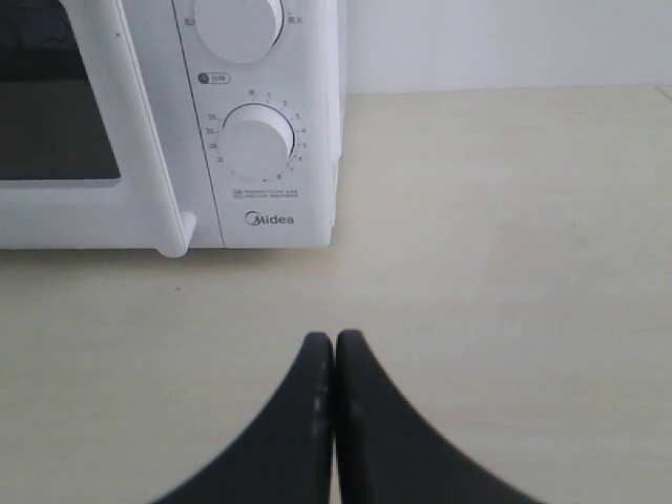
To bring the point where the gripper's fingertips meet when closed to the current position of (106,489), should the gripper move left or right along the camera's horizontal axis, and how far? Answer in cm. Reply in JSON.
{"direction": "left", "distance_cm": 11.6}

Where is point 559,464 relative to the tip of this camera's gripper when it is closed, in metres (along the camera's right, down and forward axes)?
(0.115, 0.088, 0.146)

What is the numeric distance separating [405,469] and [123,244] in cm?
37.2

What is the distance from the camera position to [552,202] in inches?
17.87

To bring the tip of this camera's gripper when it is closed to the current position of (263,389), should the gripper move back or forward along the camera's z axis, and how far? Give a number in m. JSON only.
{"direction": "forward", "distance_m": 0.191}

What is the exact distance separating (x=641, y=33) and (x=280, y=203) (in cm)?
51.0

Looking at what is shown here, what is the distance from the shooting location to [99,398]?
12.30 inches

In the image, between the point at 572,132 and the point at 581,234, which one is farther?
the point at 572,132

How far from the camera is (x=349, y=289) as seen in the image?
377 millimetres

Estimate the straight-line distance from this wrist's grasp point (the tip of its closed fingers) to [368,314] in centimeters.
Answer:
23.8

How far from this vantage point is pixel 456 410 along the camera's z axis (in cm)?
29.4

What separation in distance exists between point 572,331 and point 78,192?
13.77 inches

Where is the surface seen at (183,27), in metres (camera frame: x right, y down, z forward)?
(-0.084, -0.112, 0.290)

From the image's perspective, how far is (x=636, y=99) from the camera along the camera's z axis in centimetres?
61.5

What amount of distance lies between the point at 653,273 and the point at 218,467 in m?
0.393

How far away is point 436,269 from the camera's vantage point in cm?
39.0

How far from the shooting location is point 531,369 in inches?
12.34

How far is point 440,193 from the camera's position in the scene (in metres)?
0.474

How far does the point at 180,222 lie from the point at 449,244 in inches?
8.15

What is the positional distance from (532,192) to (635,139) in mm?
161

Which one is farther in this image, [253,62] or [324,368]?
[253,62]

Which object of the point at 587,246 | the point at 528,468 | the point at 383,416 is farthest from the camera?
the point at 587,246

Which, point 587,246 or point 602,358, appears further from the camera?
point 587,246

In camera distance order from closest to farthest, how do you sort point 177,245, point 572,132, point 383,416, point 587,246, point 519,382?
point 383,416, point 519,382, point 177,245, point 587,246, point 572,132

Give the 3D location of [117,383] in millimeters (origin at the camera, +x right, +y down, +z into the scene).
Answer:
(-133, 95, 320)

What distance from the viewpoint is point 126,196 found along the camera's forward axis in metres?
0.365

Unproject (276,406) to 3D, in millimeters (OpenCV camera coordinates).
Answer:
(-9, 29, 84)
